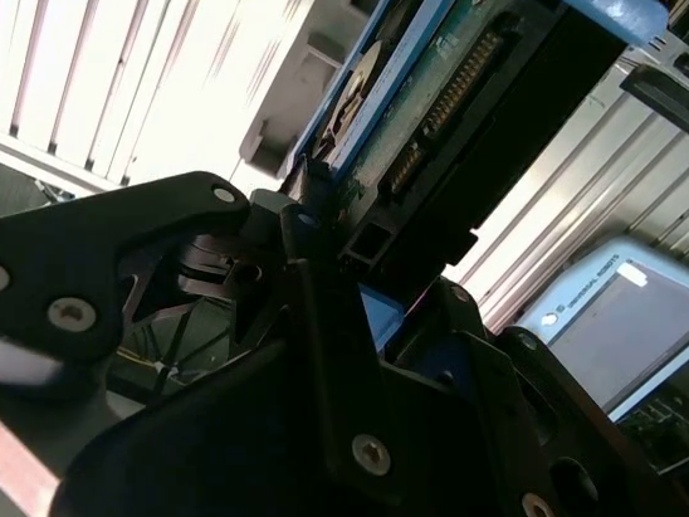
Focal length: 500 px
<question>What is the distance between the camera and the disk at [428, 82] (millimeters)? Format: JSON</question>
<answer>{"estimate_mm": 114}</answer>
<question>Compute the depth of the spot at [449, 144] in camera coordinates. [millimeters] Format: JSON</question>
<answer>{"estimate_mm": 105}</answer>
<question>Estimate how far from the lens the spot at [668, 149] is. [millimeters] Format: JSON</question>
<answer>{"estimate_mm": 520}</answer>
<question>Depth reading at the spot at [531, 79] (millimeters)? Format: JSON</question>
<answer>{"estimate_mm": 97}</answer>
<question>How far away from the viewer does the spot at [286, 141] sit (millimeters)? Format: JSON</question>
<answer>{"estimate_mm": 497}</answer>
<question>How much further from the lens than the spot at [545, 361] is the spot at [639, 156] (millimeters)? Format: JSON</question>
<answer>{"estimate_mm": 407}</answer>
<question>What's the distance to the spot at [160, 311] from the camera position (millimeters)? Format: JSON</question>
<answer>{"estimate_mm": 101}</answer>
